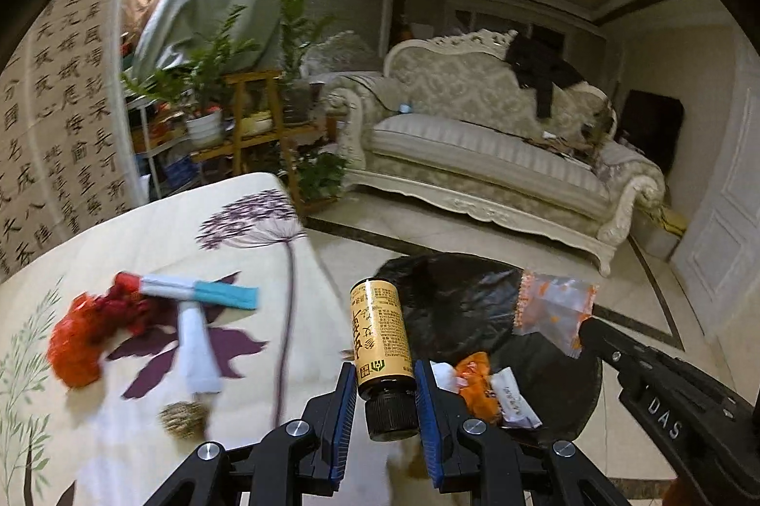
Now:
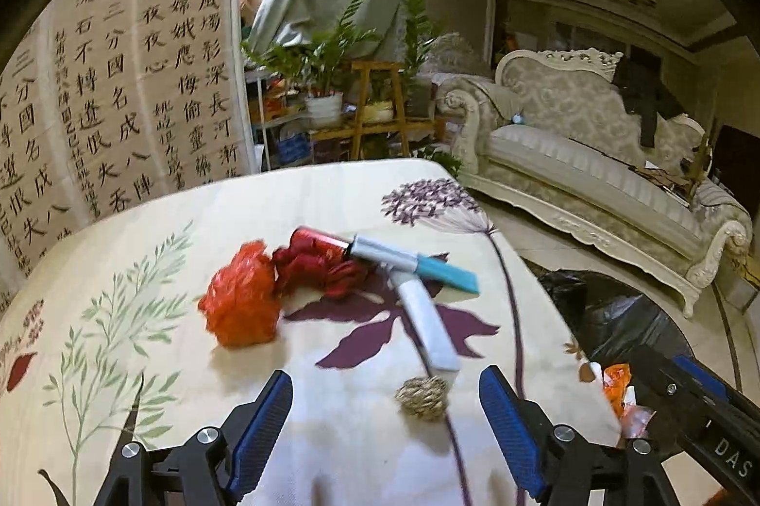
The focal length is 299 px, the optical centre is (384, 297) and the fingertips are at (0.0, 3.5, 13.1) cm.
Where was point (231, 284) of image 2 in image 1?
[59, 338]
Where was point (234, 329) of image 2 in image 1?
[69, 375]
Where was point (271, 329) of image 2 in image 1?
[94, 370]
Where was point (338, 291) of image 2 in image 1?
[138, 329]
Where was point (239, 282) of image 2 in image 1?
[62, 335]
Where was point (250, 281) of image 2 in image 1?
[68, 333]
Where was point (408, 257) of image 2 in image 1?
[185, 287]
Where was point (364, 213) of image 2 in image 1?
[182, 243]
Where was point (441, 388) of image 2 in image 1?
[190, 411]
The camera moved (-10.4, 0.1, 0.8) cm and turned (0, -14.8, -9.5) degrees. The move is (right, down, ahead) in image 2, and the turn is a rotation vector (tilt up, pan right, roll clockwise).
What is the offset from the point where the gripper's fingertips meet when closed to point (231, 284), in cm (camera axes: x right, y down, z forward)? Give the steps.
Same point in image 1: (59, 338)
Lens distortion: too large to triangulate
Estimated depth ≈ 15.4 cm
Right of the camera ≈ -8.7 cm
Down from the camera ≈ -0.8 cm
Offset = (right, down, depth) - fingertips = (-8.7, -0.8, 15.4) - (0.0, 3.5, 13.1) = (-8.7, -4.3, 2.3) cm
If I closed now, would that point be between the fingertips? no
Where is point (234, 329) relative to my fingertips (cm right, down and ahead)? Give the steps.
Same point in image 1: (69, 375)
Lens distortion: too large to triangulate
Estimated depth ≈ 15.8 cm
Right of the camera ≈ -8.8 cm
Down from the camera ≈ 1.8 cm
Offset = (right, down, depth) - fingertips = (-8.8, 1.8, 15.8) - (0.0, 3.5, 13.1) = (-8.8, -1.7, 2.7) cm
If I closed now, would that point be between the fingertips? no
